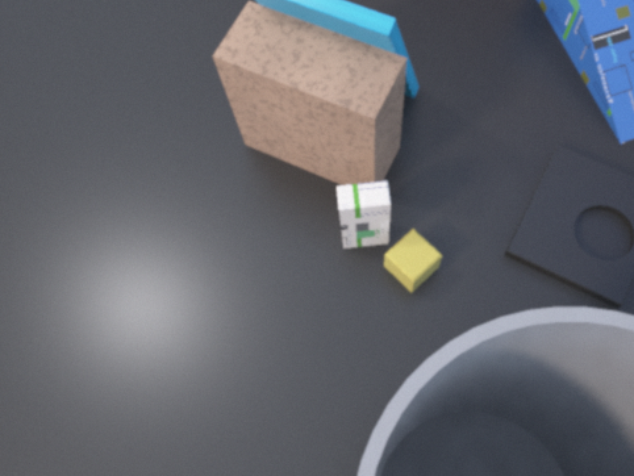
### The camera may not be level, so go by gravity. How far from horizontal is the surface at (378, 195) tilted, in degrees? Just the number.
0

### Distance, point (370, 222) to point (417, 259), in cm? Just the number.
3.4

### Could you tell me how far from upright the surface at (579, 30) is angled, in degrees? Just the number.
1

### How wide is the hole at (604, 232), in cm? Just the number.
3.4

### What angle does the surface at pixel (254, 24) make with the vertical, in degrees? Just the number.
90

